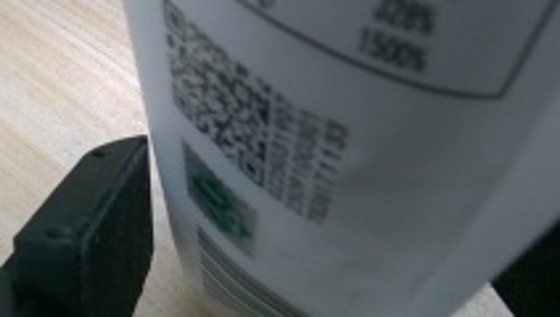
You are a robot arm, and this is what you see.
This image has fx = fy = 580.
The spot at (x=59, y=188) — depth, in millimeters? 79 millimeters
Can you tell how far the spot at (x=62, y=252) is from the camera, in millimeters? 67 millimeters
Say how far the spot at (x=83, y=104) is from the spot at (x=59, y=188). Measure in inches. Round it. 3 inches
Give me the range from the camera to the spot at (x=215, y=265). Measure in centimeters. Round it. 9 centimeters
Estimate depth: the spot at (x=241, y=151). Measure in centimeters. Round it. 7 centimeters
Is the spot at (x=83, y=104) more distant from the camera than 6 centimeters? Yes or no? Yes
